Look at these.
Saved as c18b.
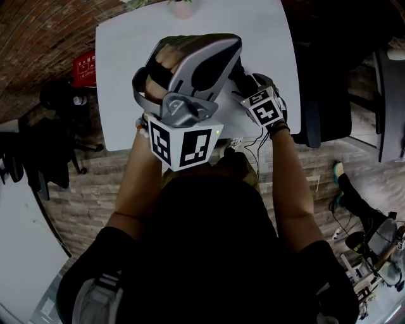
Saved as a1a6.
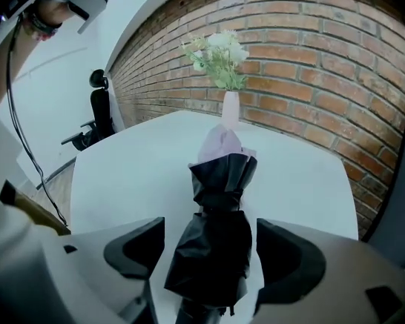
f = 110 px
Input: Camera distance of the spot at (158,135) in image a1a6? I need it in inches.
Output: 14.9 inches
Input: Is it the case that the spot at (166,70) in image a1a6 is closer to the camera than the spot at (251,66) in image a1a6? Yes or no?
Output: no
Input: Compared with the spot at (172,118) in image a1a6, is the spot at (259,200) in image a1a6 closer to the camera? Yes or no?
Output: yes
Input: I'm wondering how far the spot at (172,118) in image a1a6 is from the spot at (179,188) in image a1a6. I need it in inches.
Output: 16.5 inches
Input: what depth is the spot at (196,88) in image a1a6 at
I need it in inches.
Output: 20.2 inches
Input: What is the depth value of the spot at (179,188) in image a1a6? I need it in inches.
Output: 8.0 inches
